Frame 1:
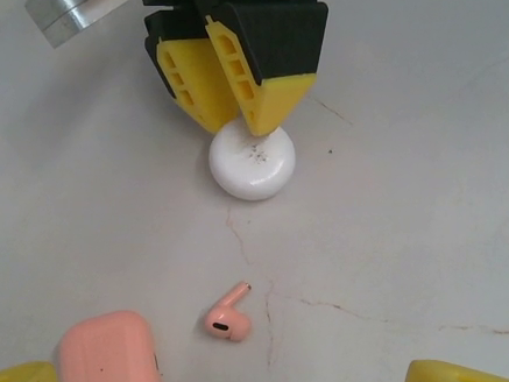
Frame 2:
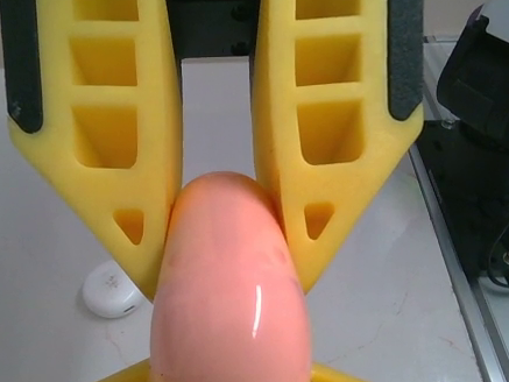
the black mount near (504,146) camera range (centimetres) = 35.7
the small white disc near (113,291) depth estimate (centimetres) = 33.7
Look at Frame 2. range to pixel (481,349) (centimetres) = 32.6
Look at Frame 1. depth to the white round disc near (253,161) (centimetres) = 26.0
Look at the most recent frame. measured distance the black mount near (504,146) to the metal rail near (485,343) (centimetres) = 14.7
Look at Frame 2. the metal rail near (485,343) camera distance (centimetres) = 32.9
